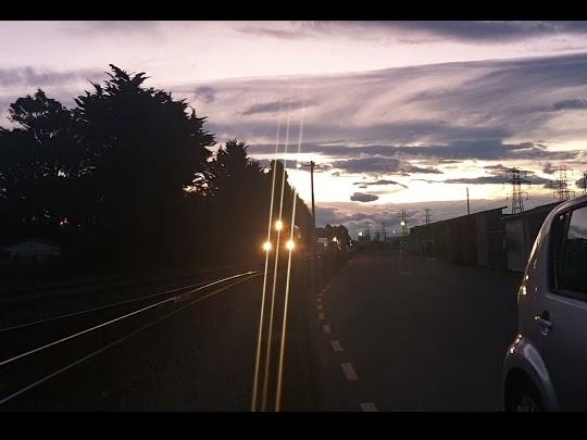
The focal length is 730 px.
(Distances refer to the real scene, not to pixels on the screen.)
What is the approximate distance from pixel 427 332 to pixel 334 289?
1393cm

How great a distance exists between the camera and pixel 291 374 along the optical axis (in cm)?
926

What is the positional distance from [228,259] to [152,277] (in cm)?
3430

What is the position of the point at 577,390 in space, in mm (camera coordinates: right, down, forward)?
(1519, 912, 3874)

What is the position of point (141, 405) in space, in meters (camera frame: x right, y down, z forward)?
(-1.53, 1.87, 7.41)

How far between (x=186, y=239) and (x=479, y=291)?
1535 inches

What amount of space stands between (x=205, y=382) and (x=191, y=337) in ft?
15.9

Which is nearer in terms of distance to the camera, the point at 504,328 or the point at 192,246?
the point at 504,328

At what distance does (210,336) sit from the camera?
13.5 m

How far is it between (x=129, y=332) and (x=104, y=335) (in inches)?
19.6

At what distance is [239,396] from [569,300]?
4.36 meters

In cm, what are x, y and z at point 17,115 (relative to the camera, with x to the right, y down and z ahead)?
(-2611, -989, 6999)

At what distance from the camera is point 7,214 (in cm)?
6551

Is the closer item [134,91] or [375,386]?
[375,386]

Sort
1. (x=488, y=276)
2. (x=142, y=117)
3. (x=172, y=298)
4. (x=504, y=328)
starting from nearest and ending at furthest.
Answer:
1. (x=504, y=328)
2. (x=172, y=298)
3. (x=488, y=276)
4. (x=142, y=117)

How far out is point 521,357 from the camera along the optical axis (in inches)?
187

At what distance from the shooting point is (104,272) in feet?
161

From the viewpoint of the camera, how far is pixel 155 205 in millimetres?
54601

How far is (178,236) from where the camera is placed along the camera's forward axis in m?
58.6

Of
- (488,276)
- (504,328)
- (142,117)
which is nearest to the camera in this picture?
(504,328)

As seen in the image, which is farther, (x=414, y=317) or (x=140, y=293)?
(x=140, y=293)

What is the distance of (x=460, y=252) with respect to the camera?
5519 centimetres

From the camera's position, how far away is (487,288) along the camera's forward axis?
2559cm
